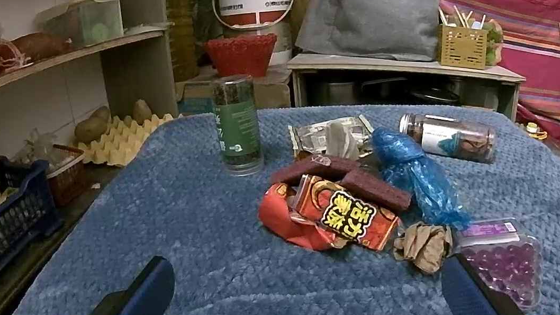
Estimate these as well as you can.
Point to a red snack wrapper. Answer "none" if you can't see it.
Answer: (x=331, y=219)
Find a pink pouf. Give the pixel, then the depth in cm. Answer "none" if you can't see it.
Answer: none
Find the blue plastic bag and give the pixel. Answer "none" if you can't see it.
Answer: (x=416, y=175)
